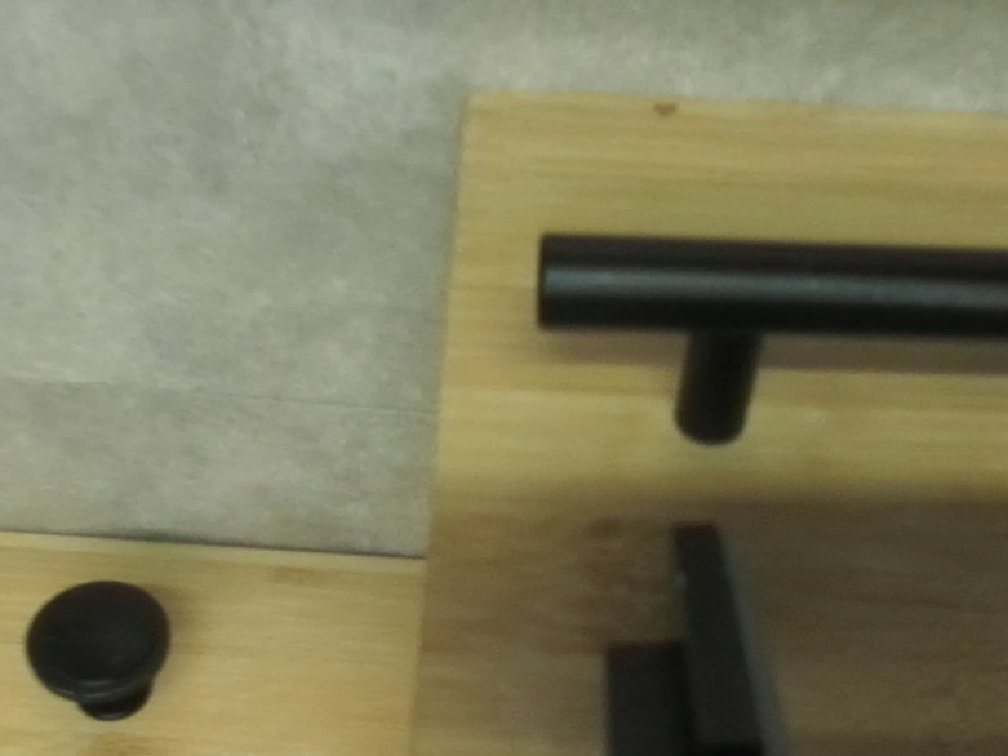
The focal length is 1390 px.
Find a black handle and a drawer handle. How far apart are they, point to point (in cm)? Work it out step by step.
Black handle: at (723, 290), depth ≈ 18.3 cm
Drawer handle: at (94, 644), depth ≈ 32.3 cm
Offset in the image plane ≈ 14.7 cm
Depth offset = 32.3 - 18.3 = 14.0 cm
Straight-line distance = √(offset in the image plane² + depth offset²) = √(14.7² + 14.0²) = 20.3 cm
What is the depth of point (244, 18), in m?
0.233
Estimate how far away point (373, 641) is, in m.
0.357
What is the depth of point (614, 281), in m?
0.182
